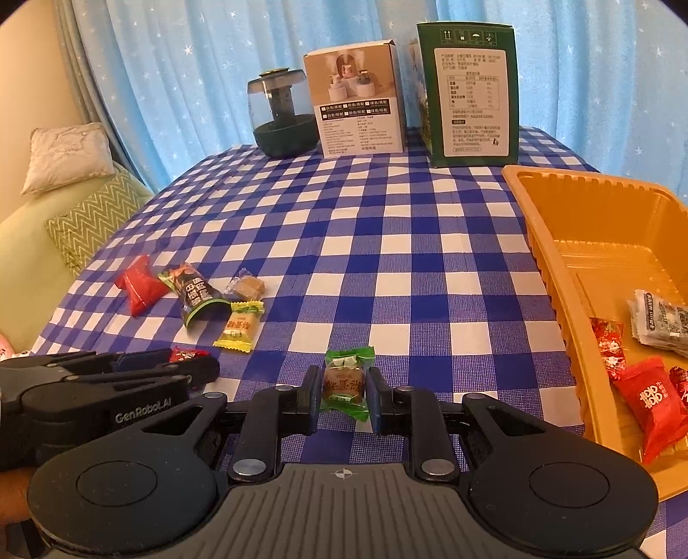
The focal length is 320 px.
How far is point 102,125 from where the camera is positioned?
0.99 m

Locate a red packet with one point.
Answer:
(652, 402)

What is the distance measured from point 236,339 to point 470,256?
20.4 cm

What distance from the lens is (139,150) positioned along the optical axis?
1.10 m

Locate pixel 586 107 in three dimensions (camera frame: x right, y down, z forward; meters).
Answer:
(0.555, -0.434, 0.476)

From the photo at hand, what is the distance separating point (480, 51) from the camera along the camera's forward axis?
0.915 ft

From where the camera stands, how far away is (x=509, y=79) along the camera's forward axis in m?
0.30

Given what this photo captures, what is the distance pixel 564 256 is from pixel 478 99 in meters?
0.23

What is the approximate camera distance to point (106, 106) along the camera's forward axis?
0.92 meters

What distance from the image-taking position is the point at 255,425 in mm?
73

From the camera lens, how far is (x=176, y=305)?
11.27 inches

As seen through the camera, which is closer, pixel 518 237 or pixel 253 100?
pixel 518 237

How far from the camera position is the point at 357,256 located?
0.947ft

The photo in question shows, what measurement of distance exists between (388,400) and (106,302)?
1.232 feet

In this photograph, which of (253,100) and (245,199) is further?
(253,100)

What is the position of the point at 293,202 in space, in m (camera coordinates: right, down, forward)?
(-0.062, -0.120, 0.388)

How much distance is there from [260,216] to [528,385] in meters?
0.33

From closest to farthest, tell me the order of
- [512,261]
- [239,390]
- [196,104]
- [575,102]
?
[239,390], [512,261], [575,102], [196,104]
